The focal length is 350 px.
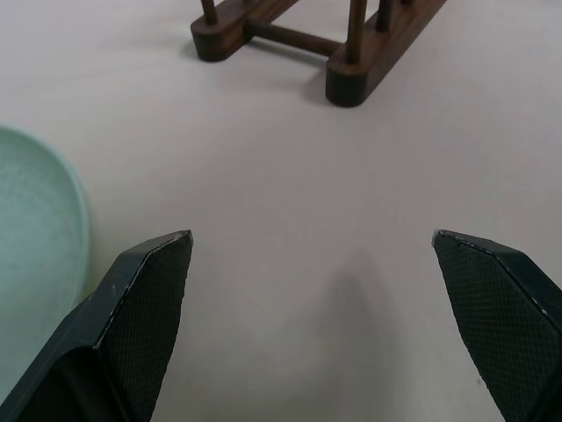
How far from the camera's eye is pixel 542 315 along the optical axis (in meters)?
0.061

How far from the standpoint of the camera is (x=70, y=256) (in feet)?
0.469

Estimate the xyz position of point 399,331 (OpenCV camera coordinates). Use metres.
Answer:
(0.041, 0.041, 0.120)

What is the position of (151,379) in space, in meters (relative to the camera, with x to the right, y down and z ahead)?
(-0.027, 0.035, 0.072)

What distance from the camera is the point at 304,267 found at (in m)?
0.138

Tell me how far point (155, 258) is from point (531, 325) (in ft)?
0.250

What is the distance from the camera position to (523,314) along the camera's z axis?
0.212ft

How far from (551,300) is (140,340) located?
0.256ft

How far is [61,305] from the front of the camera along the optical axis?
0.436 ft

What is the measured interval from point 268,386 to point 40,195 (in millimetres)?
134

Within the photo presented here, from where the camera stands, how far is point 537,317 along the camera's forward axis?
6.1 centimetres

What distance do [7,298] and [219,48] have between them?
0.176m

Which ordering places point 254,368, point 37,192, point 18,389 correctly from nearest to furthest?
point 18,389 < point 254,368 < point 37,192

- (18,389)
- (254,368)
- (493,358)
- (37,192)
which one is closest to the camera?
(18,389)

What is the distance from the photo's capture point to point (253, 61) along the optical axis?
232mm

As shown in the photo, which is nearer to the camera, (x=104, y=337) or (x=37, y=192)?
(x=104, y=337)

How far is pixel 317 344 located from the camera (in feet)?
0.397

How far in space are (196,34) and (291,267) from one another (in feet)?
0.538

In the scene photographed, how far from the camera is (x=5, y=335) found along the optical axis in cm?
13.1

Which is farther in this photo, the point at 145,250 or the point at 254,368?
the point at 254,368

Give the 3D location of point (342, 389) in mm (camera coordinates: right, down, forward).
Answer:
(20, 58, 112)

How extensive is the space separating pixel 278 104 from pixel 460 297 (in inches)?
5.95
